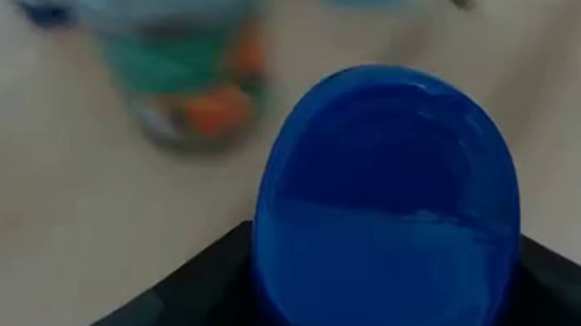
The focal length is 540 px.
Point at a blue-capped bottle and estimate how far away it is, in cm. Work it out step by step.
Location: (384, 244)
Edges: (250, 259), (518, 259)
Size in pixels = 518 - 250 = 268 px
Actual size: about 3.9 cm
Depth = focal length * actual size / size in pixels = 540 * 3.9 / 268 = 7.9 cm
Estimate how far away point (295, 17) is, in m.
0.268
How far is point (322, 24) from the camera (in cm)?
26.7
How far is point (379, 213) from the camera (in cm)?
8.2
